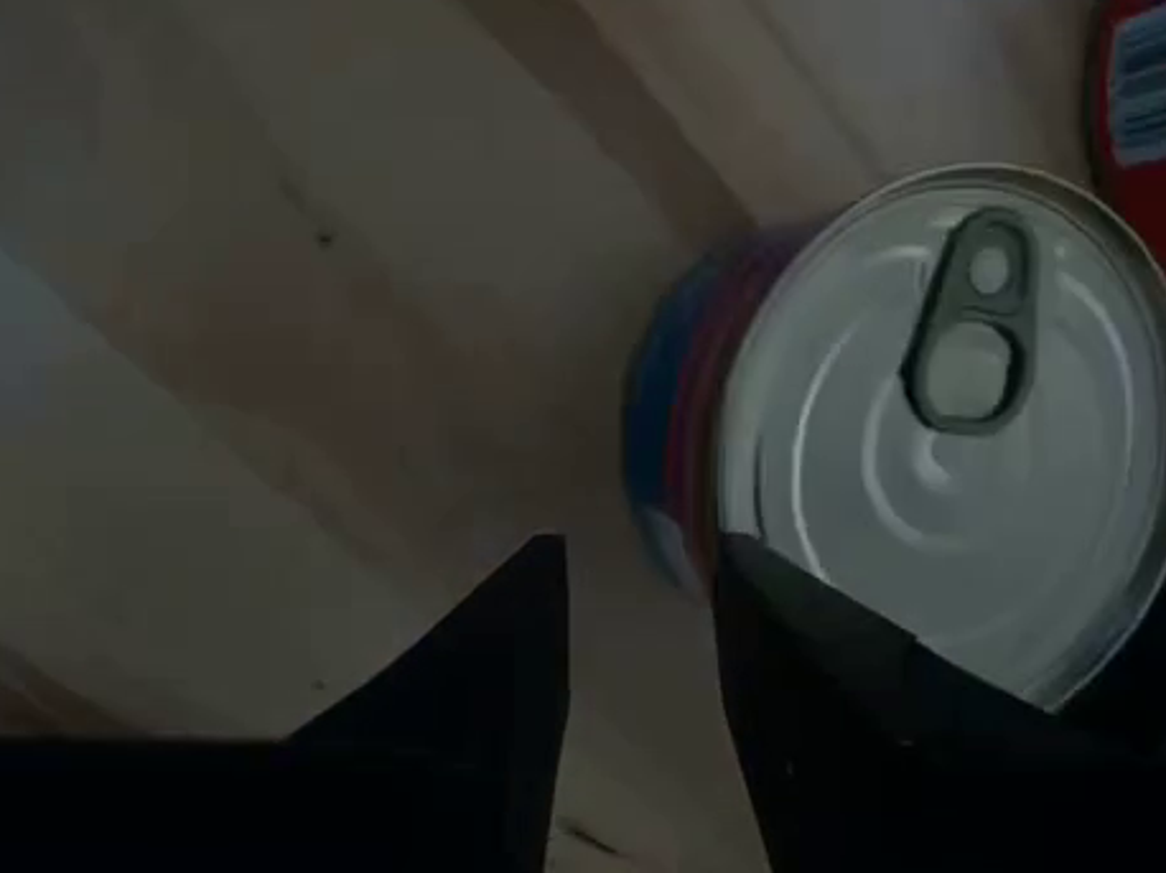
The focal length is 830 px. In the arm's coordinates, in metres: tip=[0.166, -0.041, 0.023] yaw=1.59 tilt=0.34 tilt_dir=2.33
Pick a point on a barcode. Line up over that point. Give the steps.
Barcode: at (1154, 85)
Going straight down, the gripper lands at: (569, 498)
Gap right in the picture ≈ 0.107 m
Gap up in the picture ≈ 0.074 m
Picture right, in the arm's axes = (cos(yaw), sin(yaw)) = (cos(1.59), sin(1.59)) = (-0.019, 1.000)
Picture up, in the arm's axes = (-sin(yaw), cos(yaw)) = (-1.000, -0.019)
Move = gap right · picture right + gap up · picture up = 0.107 · (-0.019, 1.000) + 0.074 · (-1.000, -0.019) = (-0.076, 0.106) m
Goal = tip + move = (0.166, -0.041) + (-0.076, 0.106) = (0.090, 0.065) m
Length of the move = √((-0.076)² + 0.106²) = 0.130 m
Already lined up (within 0.02 m)? 0.130 ≥ 0.02, so no
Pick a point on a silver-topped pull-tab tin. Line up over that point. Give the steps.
Silver-topped pull-tab tin: at (963, 416)
Going straight down, the gripper lands at: (569, 498)
Gap right in the picture ≈ 0.047 m
Gap up in the picture ≈ 0.018 m
Picture right, in the arm's axes = (cos(yaw), sin(yaw)) = (cos(1.59), sin(1.59)) = (-0.019, 1.000)
Picture up, in the arm's axes = (-sin(yaw), cos(yaw)) = (-1.000, -0.019)
Move = gap right · picture right + gap up · picture up = 0.047 · (-0.019, 1.000) + 0.018 · (-1.000, -0.019) = (-0.019, 0.047) m
Goal = tip + move = (0.166, -0.041) + (-0.019, 0.047) = (0.147, 0.006) m
Length of the move = √((-0.019)² + 0.047²) = 0.051 m
Already lined up (within 0.02 m)? 0.051 ≥ 0.02, so no
